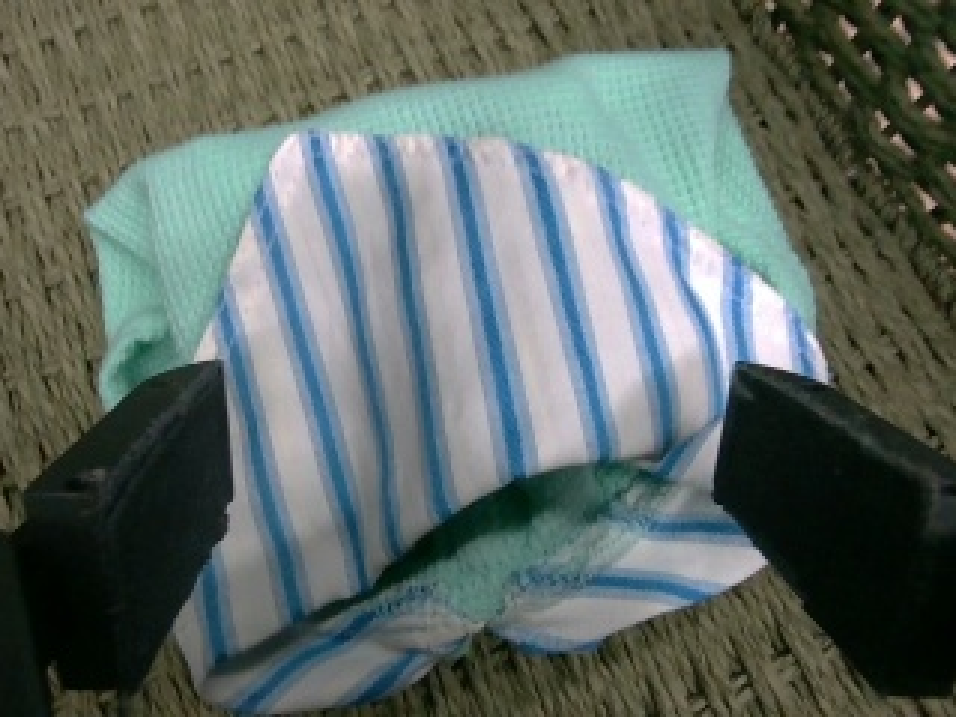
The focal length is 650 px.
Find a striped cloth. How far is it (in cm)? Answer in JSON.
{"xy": [485, 327], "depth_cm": 12.6}
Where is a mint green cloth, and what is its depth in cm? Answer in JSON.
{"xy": [625, 112], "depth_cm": 14.4}
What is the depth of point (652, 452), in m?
0.11
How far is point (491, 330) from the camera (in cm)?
12.6
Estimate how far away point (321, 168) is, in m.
0.12
